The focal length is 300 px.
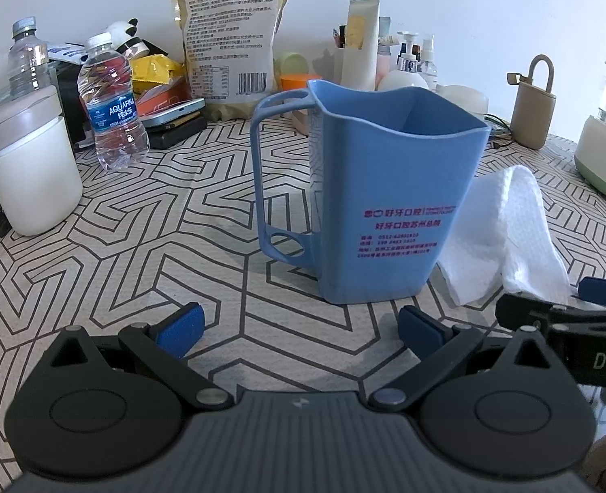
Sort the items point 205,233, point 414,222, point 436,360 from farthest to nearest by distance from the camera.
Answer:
1. point 205,233
2. point 414,222
3. point 436,360

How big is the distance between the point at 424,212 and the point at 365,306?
0.06 m

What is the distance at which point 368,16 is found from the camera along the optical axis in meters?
0.26

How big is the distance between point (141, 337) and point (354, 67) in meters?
0.34

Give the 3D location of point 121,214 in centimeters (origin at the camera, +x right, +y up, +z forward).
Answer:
(-13.7, 2.4, 20.0)

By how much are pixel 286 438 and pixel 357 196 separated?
0.08 metres

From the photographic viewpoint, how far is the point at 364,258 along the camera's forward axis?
0.409ft

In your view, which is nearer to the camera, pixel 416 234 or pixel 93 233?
pixel 416 234

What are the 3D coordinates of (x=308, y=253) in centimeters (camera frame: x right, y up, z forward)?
(0.3, -0.4, 16.6)

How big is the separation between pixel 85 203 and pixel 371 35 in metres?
0.33

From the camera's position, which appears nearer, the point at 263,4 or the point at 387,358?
the point at 387,358

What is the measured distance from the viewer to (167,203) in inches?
8.25

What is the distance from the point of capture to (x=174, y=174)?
0.24 m

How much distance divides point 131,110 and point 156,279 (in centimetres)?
19.1

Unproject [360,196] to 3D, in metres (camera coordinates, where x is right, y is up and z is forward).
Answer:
(0.020, 0.017, 0.103)

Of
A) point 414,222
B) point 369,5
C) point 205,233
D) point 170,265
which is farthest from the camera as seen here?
point 369,5

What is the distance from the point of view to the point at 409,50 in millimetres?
287

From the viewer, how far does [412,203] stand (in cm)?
10.6

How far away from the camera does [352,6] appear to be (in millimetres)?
277

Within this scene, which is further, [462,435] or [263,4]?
[263,4]

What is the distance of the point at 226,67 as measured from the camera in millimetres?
307

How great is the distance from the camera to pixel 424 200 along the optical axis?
0.346ft

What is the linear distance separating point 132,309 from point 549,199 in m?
0.37
